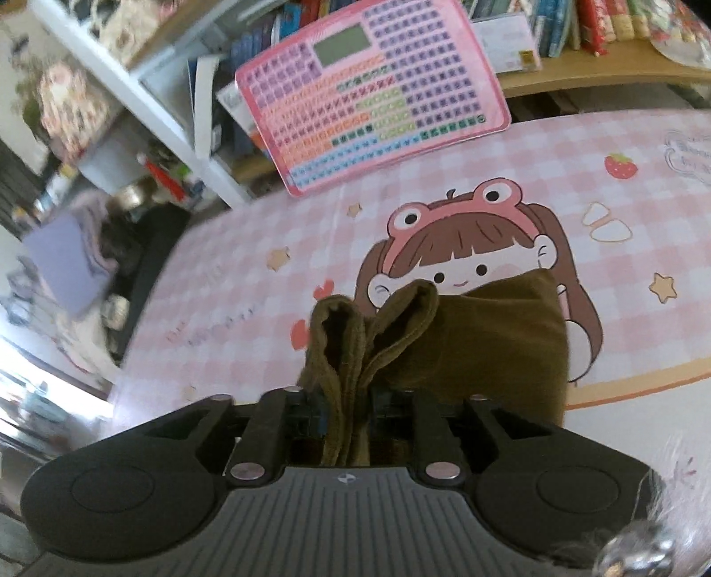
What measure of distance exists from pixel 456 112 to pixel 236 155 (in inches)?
15.84

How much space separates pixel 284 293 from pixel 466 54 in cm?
34.6

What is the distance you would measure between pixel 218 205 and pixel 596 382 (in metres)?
0.66

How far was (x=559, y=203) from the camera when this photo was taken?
0.787ft

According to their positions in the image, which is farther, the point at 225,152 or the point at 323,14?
the point at 225,152

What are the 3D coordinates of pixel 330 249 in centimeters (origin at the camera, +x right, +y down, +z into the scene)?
(-1.6, -5.2, 35.8)

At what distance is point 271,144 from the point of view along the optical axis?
414 mm

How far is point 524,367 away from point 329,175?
352mm

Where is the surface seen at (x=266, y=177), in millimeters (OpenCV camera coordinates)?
(-139, -212, 554)

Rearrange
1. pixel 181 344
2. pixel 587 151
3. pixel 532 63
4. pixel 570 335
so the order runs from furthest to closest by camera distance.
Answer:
pixel 181 344, pixel 532 63, pixel 587 151, pixel 570 335

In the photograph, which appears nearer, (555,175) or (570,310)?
(570,310)

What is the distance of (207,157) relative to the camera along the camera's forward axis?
17.54 inches

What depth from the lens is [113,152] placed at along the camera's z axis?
0.67 meters

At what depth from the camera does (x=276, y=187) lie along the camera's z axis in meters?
0.52

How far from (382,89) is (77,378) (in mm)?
2835

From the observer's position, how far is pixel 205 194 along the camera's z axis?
622mm

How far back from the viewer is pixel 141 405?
0.40m

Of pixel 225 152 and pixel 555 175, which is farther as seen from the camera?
pixel 225 152

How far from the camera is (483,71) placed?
286mm

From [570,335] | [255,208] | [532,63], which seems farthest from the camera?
[255,208]

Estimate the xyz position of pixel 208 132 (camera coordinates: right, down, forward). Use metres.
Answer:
(-0.200, -0.242, 0.414)

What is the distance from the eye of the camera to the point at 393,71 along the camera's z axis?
1.047 ft

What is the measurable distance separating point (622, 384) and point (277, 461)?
211 millimetres
